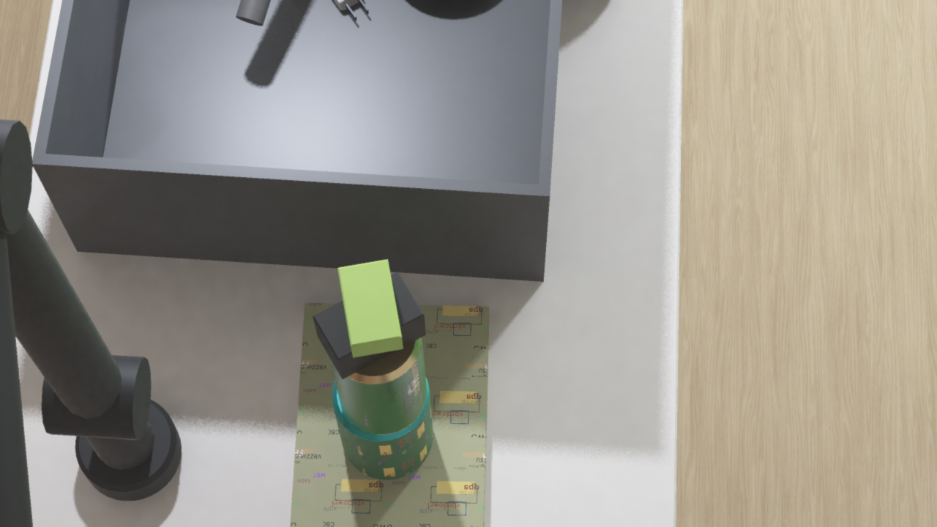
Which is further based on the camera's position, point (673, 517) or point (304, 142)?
point (304, 142)

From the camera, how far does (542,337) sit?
1.53 metres

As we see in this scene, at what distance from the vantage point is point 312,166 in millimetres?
1590

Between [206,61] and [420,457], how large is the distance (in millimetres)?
429

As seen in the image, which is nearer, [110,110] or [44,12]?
[110,110]

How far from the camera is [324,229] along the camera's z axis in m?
1.48

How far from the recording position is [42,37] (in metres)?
2.57

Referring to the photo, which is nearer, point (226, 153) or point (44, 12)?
point (226, 153)

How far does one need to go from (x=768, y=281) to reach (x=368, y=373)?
125.2 cm

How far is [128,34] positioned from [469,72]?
310mm

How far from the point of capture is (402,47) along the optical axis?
64.41 inches

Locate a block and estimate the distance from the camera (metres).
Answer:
(370, 308), 1.208 metres

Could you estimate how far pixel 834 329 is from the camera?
2390 millimetres

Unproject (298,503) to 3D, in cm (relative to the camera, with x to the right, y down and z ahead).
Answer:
(-13.6, 19.2, 146.0)

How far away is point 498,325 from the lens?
1.53 metres

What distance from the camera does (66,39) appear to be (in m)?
1.45

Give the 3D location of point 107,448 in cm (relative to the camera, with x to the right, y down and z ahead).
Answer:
(-27.6, 14.1, 139.8)

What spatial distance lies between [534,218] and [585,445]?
19.8 cm
